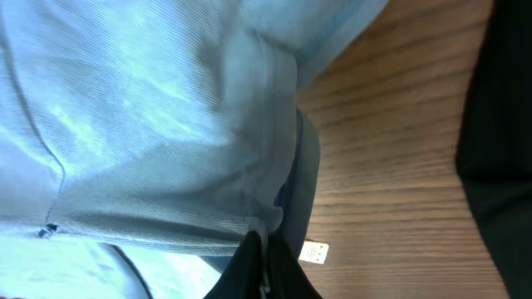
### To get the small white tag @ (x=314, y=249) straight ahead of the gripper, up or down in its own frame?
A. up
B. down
B

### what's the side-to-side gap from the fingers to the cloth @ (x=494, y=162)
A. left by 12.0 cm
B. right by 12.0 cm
B

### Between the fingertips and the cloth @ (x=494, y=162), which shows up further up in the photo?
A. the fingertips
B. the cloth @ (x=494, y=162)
B

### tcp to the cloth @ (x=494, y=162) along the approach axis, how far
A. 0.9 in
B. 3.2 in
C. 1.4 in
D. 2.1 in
D

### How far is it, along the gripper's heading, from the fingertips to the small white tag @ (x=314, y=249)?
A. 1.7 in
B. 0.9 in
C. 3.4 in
C

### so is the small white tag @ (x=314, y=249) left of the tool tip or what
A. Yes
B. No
B

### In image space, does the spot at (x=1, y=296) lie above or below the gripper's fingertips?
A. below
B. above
A

